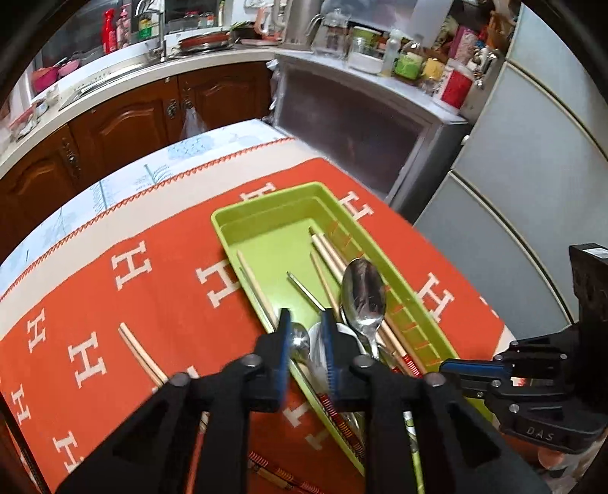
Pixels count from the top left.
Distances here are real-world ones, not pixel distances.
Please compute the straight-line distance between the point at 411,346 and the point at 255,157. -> 31.9 centimeters
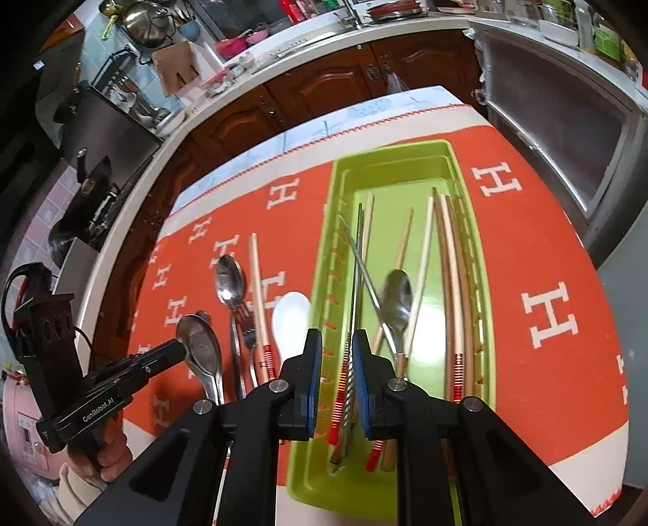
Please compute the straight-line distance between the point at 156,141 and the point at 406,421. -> 107.0 centimeters
